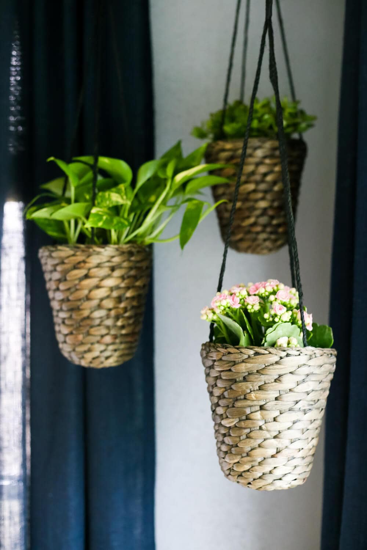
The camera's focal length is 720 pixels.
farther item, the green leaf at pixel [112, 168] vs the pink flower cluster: The green leaf
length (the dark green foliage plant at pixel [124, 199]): 27.7cm
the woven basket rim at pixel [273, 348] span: 15.1cm
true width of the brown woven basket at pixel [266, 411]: 15.5cm
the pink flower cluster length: 11.6cm
